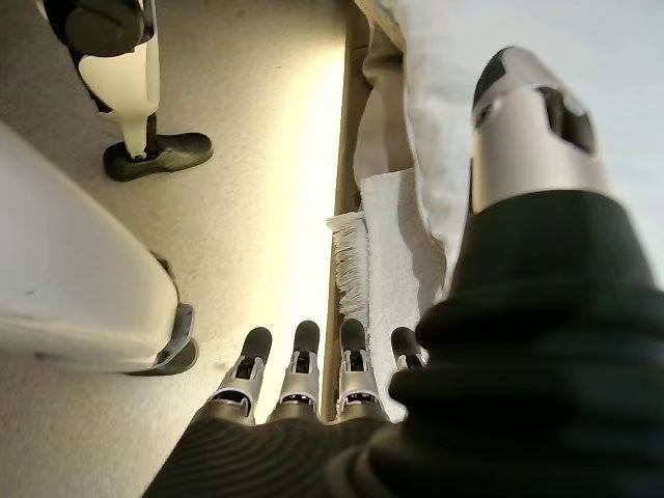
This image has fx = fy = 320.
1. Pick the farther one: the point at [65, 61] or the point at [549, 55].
the point at [65, 61]
